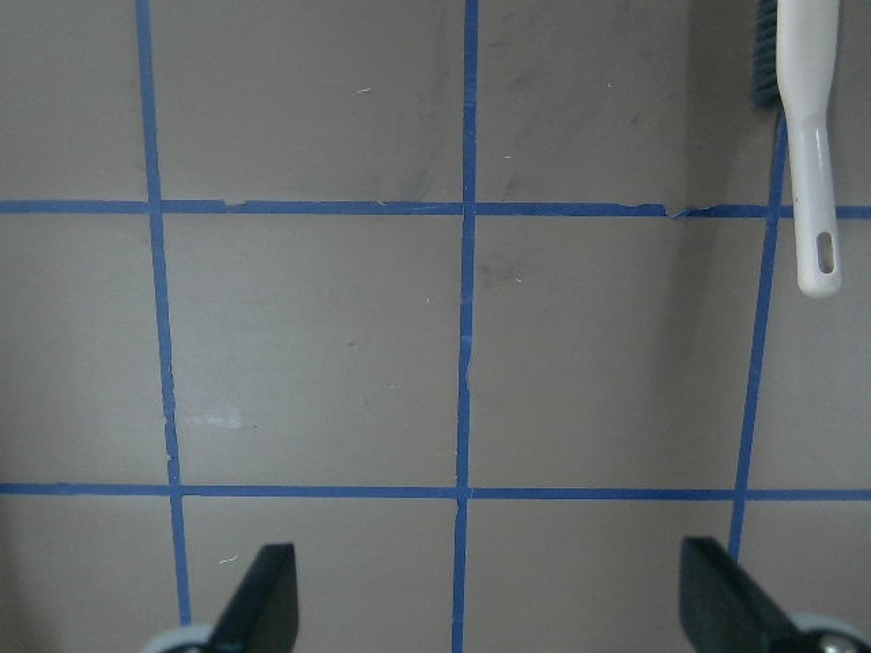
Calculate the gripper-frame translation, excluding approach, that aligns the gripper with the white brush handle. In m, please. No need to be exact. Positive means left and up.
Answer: (-0.23, 0.23)
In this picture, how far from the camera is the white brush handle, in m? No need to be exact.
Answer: 0.41
